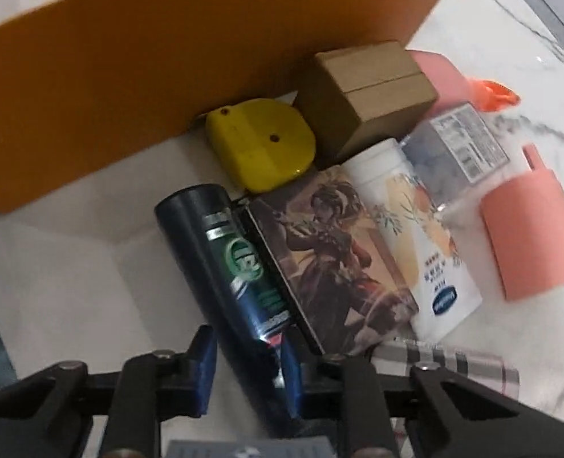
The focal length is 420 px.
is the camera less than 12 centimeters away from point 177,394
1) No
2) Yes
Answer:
2) Yes
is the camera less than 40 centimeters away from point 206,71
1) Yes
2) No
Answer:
1) Yes
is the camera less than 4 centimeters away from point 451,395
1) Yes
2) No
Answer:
2) No
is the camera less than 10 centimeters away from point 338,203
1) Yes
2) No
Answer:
2) No
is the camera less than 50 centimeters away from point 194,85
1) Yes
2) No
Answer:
1) Yes
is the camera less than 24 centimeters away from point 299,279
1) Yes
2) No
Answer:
1) Yes
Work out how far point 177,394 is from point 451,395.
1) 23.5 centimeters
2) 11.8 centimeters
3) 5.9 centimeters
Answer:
3) 5.9 centimeters
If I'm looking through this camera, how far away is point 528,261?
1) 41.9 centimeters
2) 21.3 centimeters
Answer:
2) 21.3 centimeters
